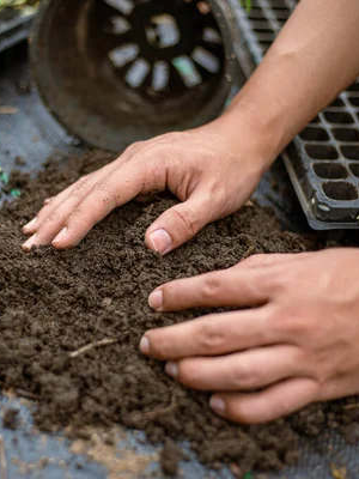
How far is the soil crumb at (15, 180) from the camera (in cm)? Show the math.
Edge pixels: (5, 182), (29, 182)
True span ≈ 2.1 cm
Span in the image = 29 - 5 = 24 px
Focal length ≈ 1010 px
Depth = focal length · true span / span in the image = 1010 · 2.1 / 24 = 88.4 cm
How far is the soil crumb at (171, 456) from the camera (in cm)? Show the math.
Edge pixels: (171, 440), (171, 477)
True span ≈ 2.3 cm
Span in the image = 477 - 440 = 37 px
Depth = focal length · true span / span in the image = 1010 · 2.3 / 37 = 62.8 cm
